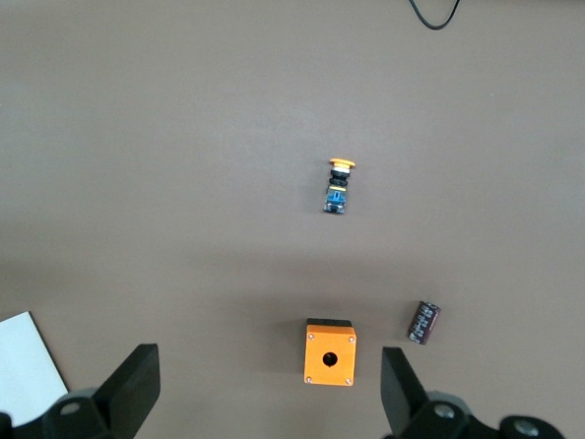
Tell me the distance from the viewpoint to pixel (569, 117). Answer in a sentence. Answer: I'd estimate 57 cm.
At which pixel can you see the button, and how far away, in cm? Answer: (339, 186), 56 cm
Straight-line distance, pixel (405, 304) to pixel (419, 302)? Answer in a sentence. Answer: I get 2 cm.
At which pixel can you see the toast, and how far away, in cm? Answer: I'd need a view that shows the toast, and this one doesn't.
